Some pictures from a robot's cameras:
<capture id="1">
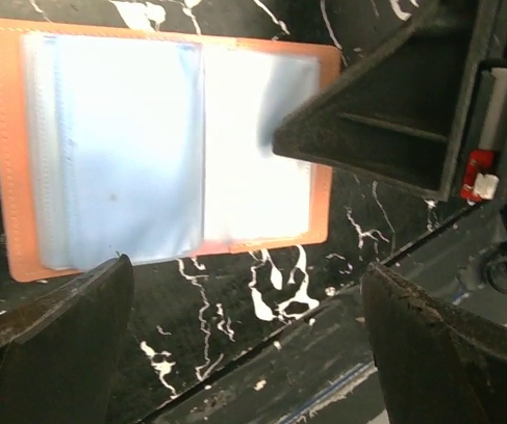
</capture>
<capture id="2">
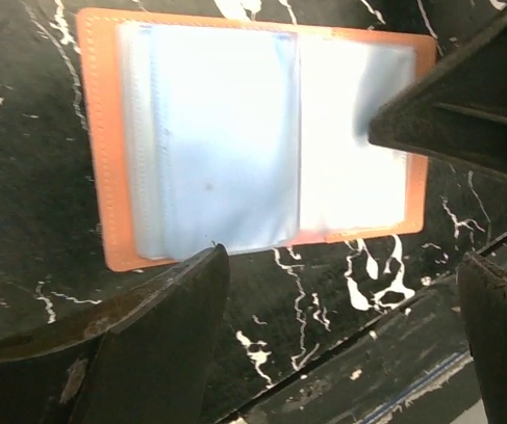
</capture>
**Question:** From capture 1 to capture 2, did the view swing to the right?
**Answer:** no

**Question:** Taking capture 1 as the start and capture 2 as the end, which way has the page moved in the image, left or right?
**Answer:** right

